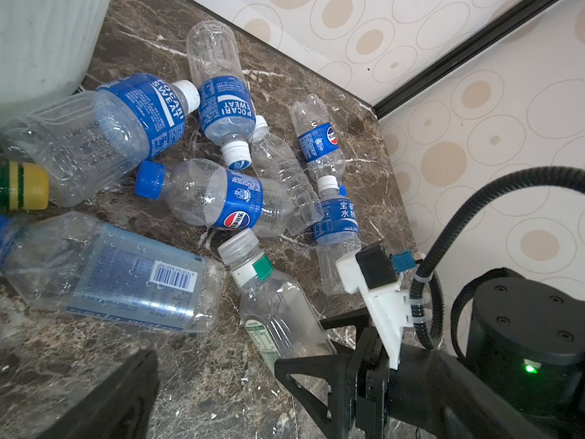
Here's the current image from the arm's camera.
Prompt: If arms enter from the left and right edges of the photo and the nearer arm always does the grasp, should the right arm take the yellow cap at <36, 186>?
Response: No.

Prompt: After a vertical flip (top swapped with bottom), which half of the image would the yellow cap at <36, 186> be in, right or left?
Response: Left.

Prompt: With columns numbered from the left edge, is the column shift that would bring the barcode label at <174, 277> to the centre negative or positive?
Response: Positive.

